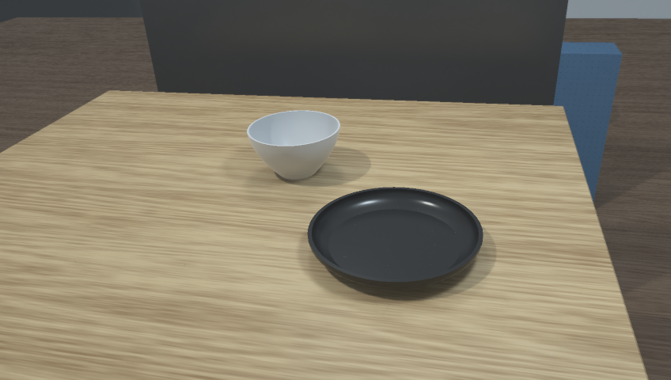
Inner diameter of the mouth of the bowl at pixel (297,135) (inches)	4.9 inches
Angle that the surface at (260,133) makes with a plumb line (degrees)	20°
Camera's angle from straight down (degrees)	61°
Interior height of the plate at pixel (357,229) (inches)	0.7 inches
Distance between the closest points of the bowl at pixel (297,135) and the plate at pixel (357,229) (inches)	3.3 inches
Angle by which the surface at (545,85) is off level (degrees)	90°
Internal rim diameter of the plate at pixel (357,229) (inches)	7.2 inches
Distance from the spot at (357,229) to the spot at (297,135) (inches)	9.4 inches
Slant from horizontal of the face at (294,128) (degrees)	65°
